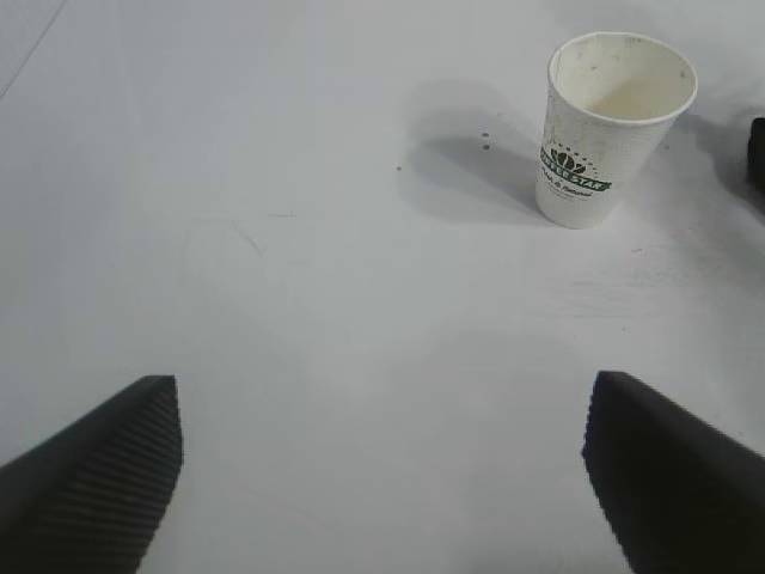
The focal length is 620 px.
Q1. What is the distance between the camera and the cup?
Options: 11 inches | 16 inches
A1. 16 inches

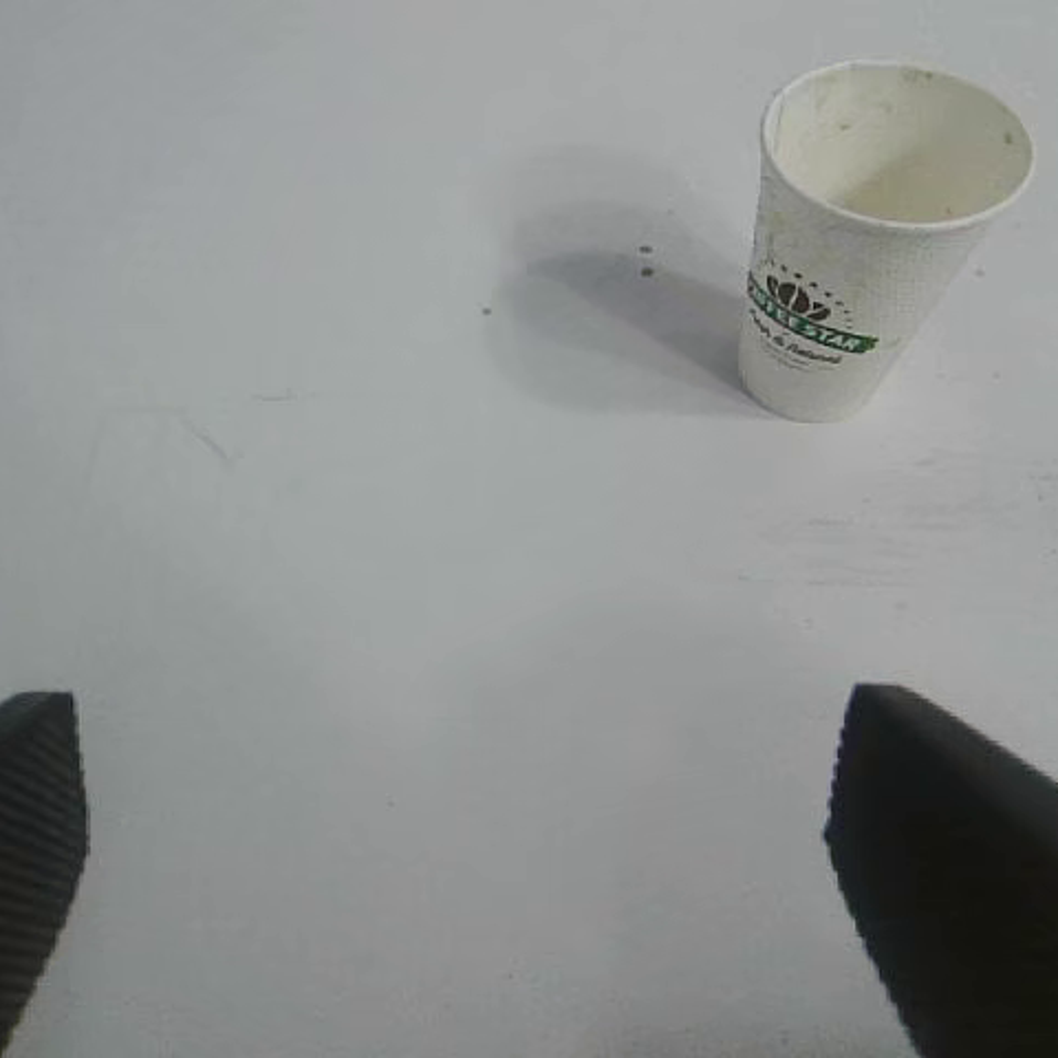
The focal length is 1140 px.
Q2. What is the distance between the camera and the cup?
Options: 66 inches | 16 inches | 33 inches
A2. 16 inches

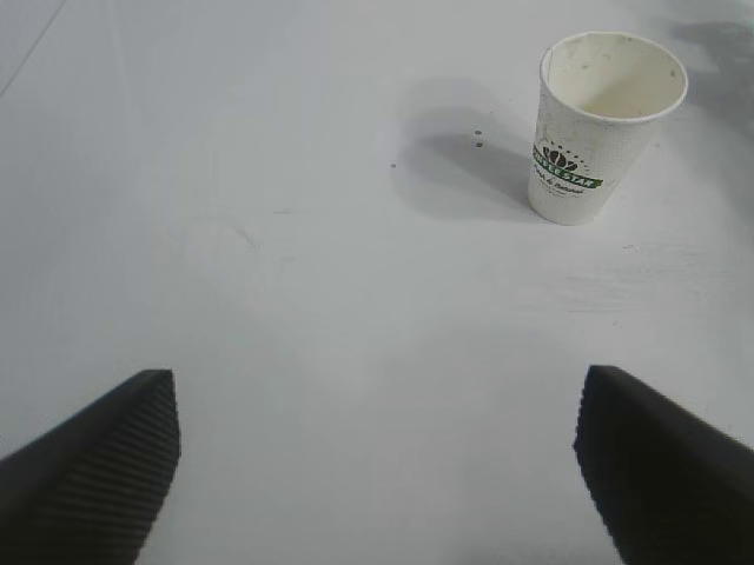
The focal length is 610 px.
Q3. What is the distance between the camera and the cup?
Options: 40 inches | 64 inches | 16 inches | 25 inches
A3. 16 inches

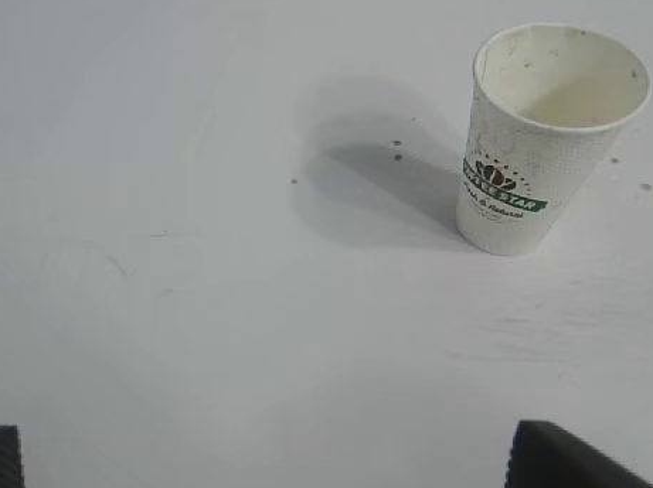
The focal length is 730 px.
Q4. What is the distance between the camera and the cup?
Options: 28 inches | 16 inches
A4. 16 inches

